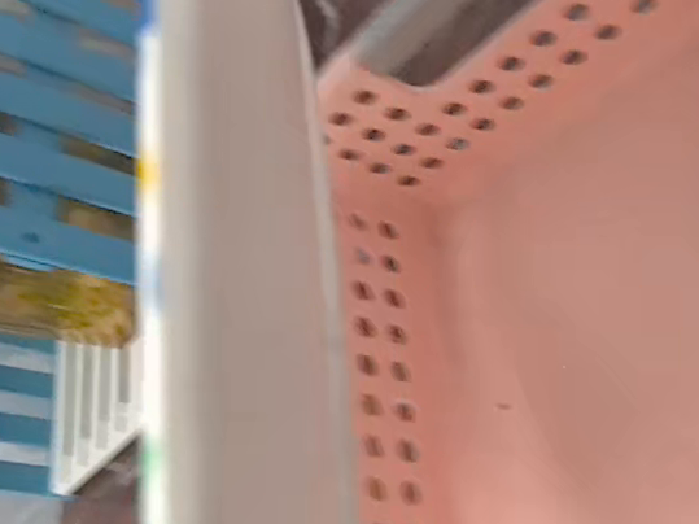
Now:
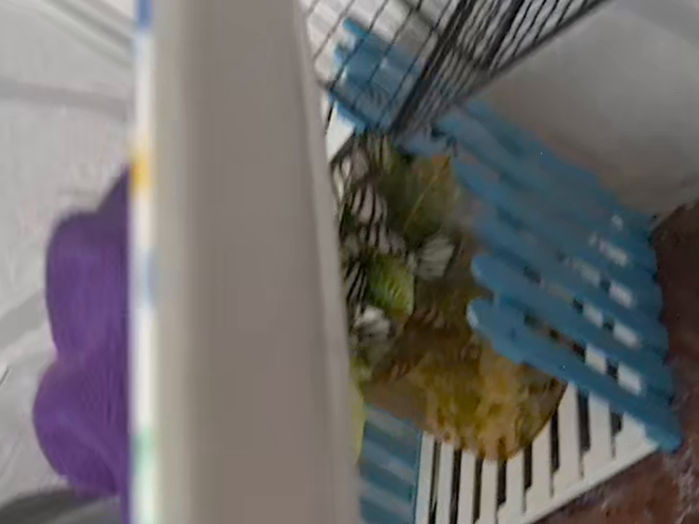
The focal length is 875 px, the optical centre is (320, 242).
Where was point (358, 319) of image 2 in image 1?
out of view
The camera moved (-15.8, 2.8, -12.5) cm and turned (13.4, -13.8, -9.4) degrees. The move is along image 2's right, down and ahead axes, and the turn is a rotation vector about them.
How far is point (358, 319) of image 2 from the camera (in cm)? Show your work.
Same point in image 1: out of view, so can't triangulate
Depth ≈ 55.4 cm
